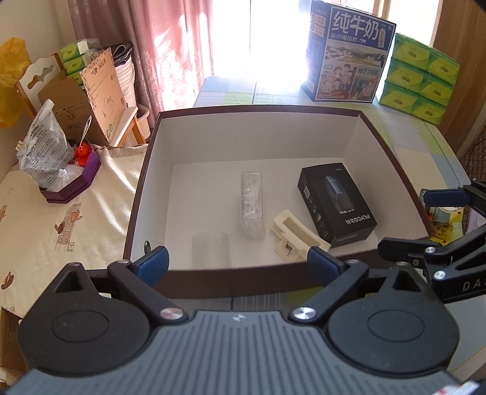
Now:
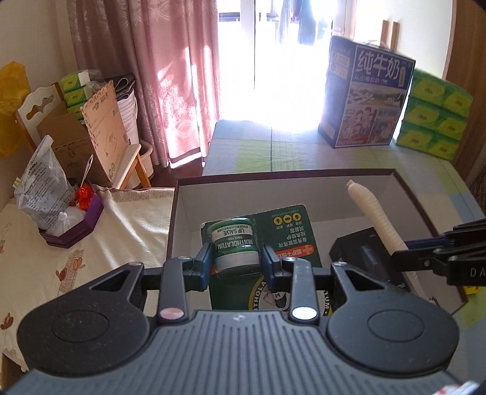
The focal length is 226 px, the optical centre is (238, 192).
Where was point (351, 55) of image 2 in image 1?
[327, 15]
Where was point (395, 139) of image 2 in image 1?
[378, 98]
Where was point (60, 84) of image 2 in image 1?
[60, 54]
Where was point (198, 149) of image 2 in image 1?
hidden
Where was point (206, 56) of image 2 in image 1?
[202, 22]
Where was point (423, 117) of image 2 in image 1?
[407, 79]
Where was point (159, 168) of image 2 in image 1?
hidden
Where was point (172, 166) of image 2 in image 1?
hidden
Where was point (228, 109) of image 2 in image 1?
[223, 73]
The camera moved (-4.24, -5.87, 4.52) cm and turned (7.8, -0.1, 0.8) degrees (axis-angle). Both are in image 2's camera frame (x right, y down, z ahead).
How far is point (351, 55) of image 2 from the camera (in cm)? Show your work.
Same point in image 1: (327, 15)
Lens distortion: too large to triangulate
Estimated depth: about 36.6 cm
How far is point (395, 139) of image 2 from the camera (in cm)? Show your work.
Same point in image 1: (378, 98)
Lens distortion: too large to triangulate
Estimated depth: about 56.6 cm
